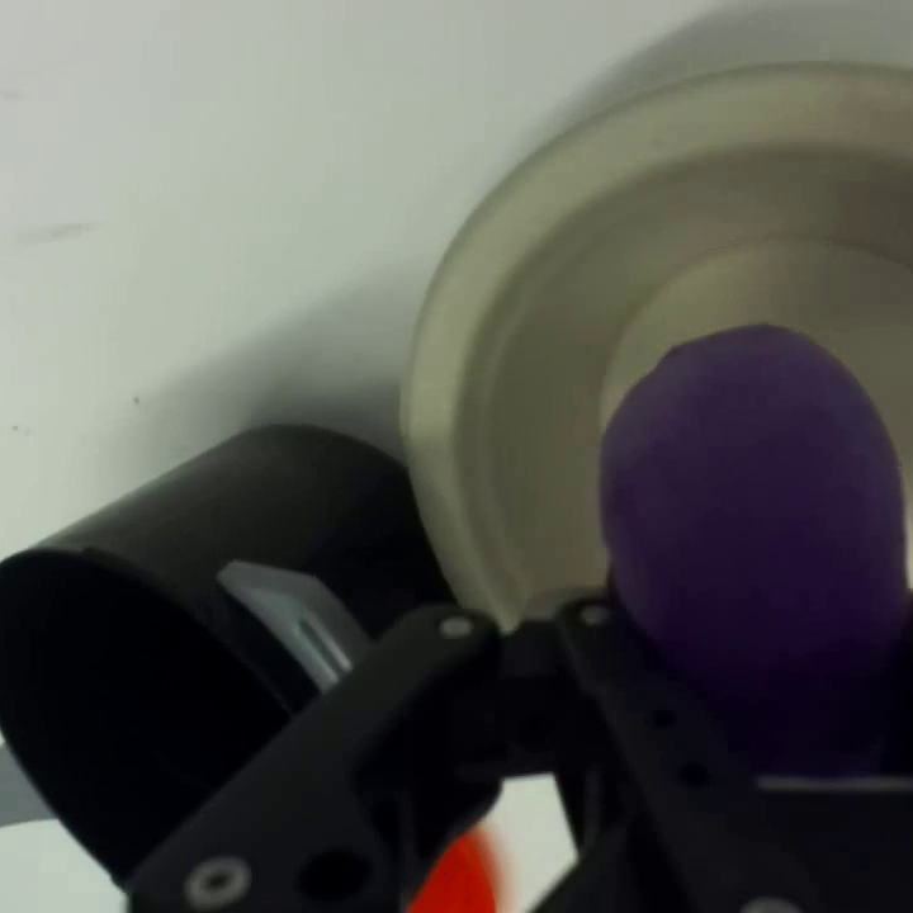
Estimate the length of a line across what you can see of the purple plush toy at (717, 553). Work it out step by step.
Physical size ~ 4.1 cm
Edge pixels: (611, 559), (904, 543)
Size in the image = sqrt((904 - 611)**2 + (559 - 543)**2) = 293 px
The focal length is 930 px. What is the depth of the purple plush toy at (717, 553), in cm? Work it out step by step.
Distance from the camera = focal length * physical size / size in the image = 930 * 4.1 / 293 = 13.0 cm
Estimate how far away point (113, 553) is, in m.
0.183
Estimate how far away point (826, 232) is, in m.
0.184
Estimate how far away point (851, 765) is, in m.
0.125
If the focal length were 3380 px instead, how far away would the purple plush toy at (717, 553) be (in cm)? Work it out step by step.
Distance from the camera = focal length * physical size / size in the image = 3380 * 4.1 / 293 = 47.3 cm
